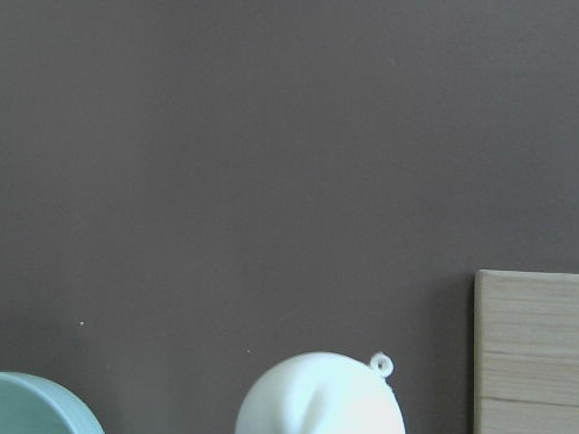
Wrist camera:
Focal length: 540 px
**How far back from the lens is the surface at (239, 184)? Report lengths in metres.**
0.329

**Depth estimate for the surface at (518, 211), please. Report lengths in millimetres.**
296

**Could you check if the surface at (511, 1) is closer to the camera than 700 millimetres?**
yes

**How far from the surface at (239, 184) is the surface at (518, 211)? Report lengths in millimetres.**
159

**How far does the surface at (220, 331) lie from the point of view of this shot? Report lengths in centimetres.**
32.5

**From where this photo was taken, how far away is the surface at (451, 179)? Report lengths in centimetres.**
30.4

